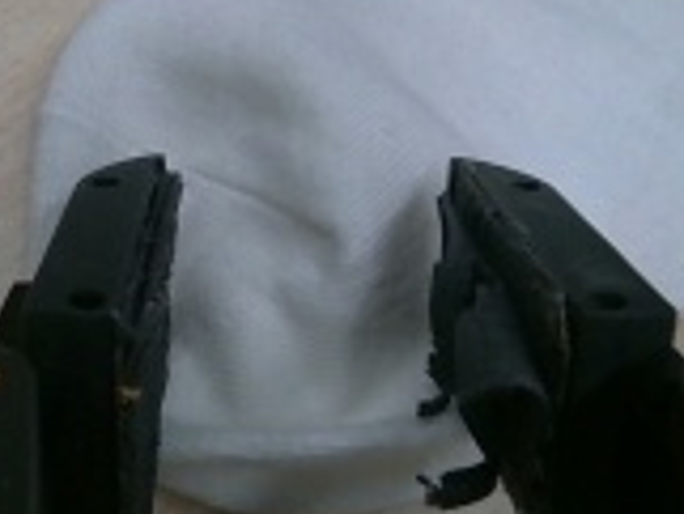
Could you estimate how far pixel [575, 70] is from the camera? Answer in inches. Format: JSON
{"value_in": 5.3}
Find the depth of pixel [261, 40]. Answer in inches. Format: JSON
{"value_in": 4.4}
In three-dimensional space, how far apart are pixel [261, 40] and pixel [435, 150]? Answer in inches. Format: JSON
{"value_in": 1.0}
